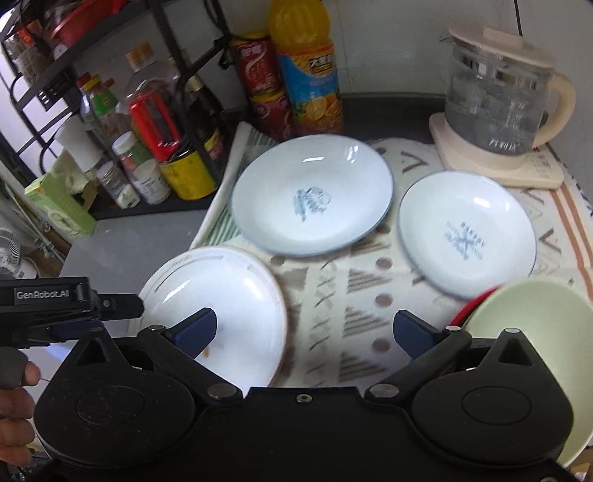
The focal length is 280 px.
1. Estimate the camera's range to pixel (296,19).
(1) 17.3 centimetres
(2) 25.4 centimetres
2
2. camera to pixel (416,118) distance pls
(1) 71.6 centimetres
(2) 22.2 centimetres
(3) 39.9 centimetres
3
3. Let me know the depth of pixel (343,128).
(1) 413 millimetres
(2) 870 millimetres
1
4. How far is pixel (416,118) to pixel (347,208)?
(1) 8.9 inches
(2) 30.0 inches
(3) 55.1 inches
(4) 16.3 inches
1
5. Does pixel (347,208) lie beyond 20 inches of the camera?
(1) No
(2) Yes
1
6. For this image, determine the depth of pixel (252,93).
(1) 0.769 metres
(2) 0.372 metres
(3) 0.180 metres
2
